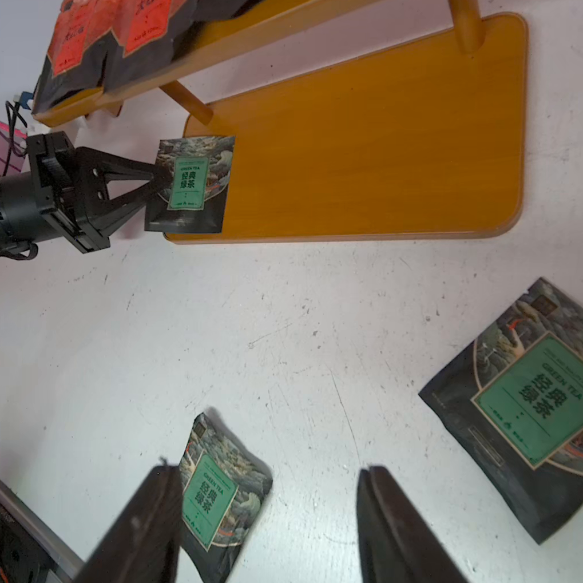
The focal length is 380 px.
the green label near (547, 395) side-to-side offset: Right by 5.1 inches
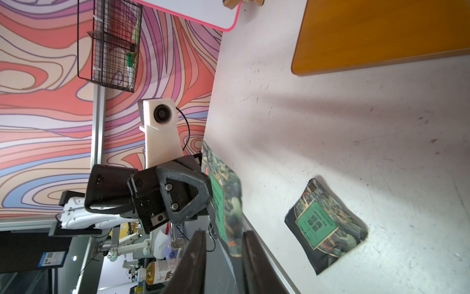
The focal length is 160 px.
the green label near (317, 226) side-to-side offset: Right by 4.5 inches
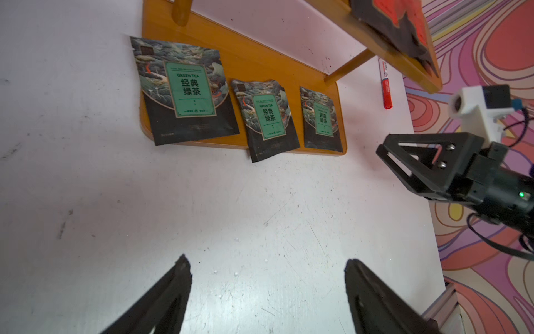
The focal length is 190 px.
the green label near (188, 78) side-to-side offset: Left by 3.0 inches
